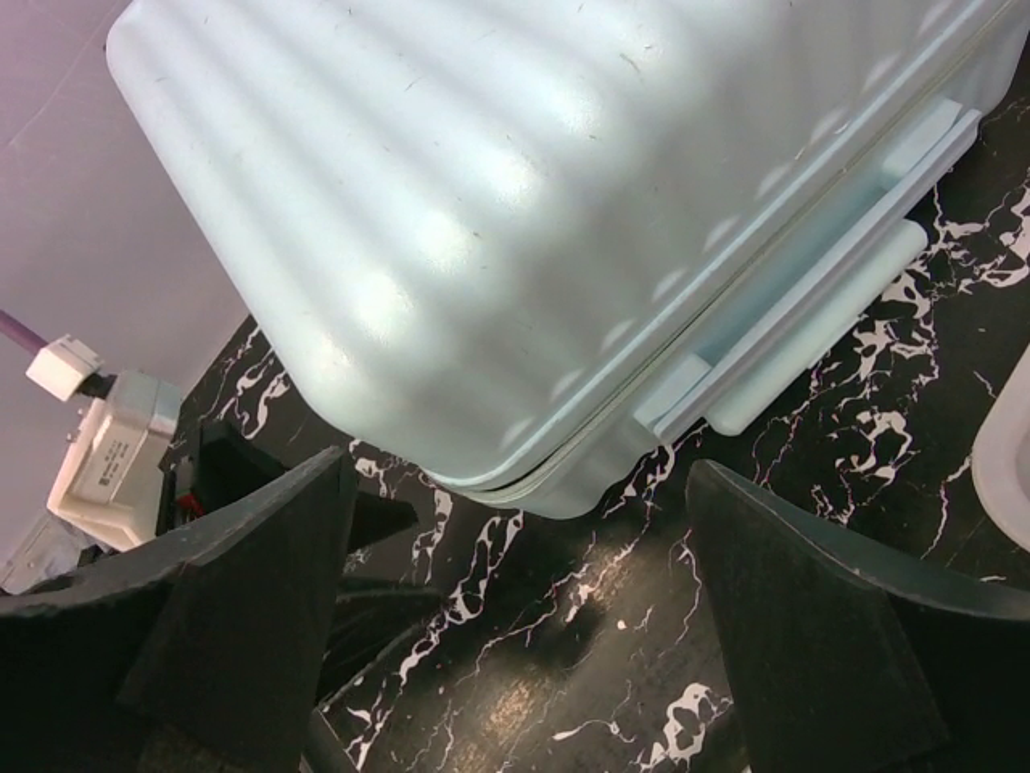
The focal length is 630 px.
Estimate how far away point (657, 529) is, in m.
0.396
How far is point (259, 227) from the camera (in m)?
0.260
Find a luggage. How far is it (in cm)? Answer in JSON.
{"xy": [527, 237], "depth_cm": 20.7}
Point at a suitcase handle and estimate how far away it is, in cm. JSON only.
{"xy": [720, 395], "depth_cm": 33.3}
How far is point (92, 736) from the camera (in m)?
0.064
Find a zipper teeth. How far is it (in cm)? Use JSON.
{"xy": [527, 483], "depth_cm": 29.7}
